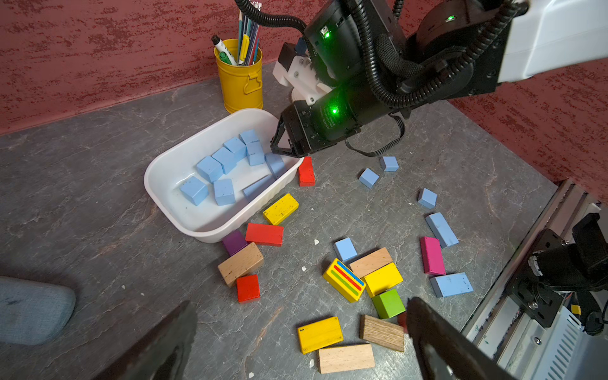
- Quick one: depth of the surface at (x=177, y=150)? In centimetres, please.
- 35.4 centimetres
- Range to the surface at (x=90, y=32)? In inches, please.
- 14.9 inches
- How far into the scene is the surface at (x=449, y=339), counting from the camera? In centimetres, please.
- 7.0 centimetres
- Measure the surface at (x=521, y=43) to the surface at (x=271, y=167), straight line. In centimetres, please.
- 34.7 centimetres
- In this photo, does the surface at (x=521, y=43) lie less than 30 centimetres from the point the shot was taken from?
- Yep
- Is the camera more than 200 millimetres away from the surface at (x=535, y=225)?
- Yep
